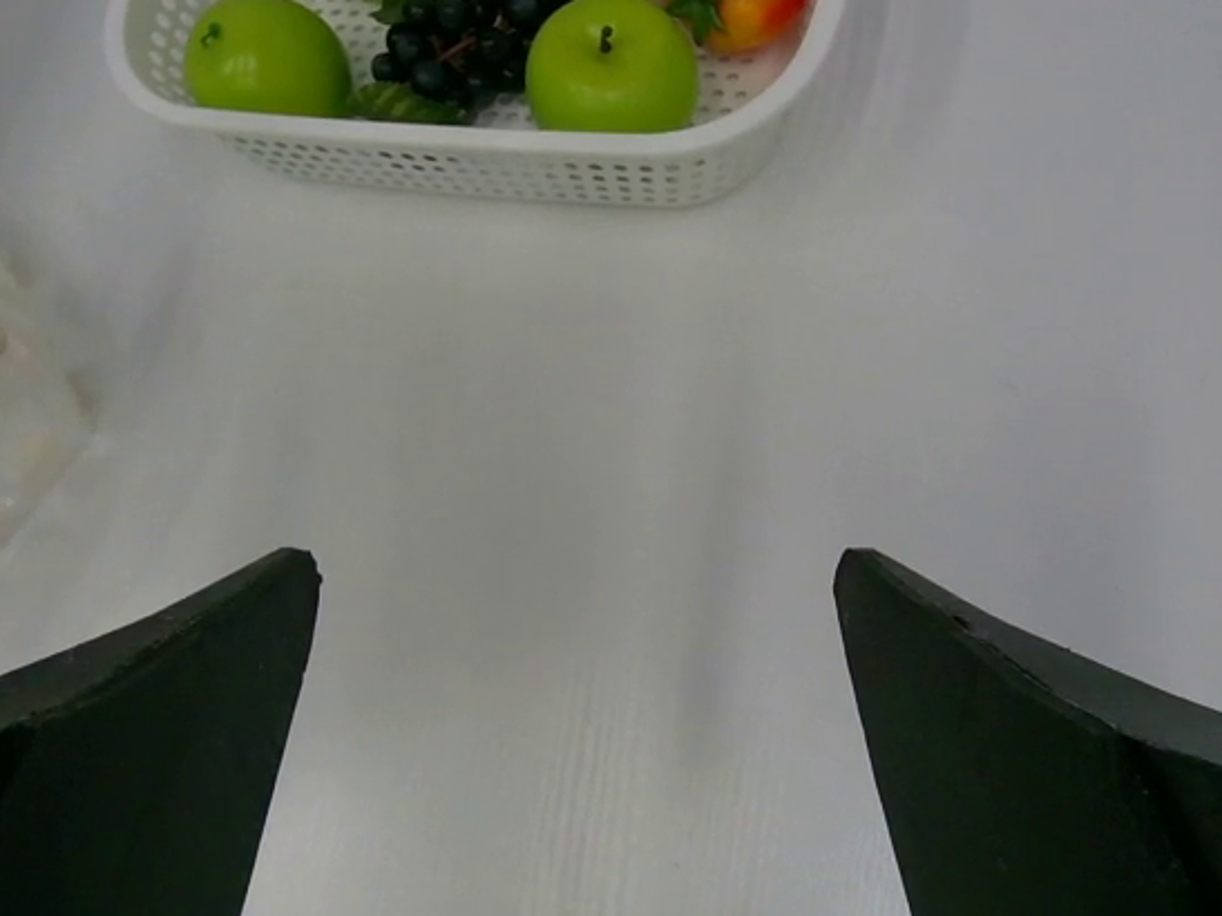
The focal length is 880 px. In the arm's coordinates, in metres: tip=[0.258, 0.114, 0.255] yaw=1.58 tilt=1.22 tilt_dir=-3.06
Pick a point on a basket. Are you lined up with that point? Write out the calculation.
Basket: at (508, 159)
Where the gripper would land if it went straight down: (685, 678)
Offset right in the picture: about -0.068 m
Offset up in the picture: about 0.223 m
Picture right, in the arm's axes = (cos(yaw), sin(yaw)) = (cos(1.58), sin(1.58)) = (-0.009, 1.000)
Picture up, in the arm's axes = (-sin(yaw), cos(yaw)) = (-1.000, -0.009)
Move = offset right * picture right + offset up * picture up = -0.068 * (-0.009, 1.000) + 0.223 * (-1.000, -0.009) = (-0.222, -0.070) m
Target = tip + move = (0.258, 0.114) + (-0.222, -0.070) = (0.036, 0.044) m
Length of the move = sqrt((-0.222)^2 + (-0.070)^2) = 0.233 m
Lined up (within 0.02 m)? 0.233 >= 0.02, so no
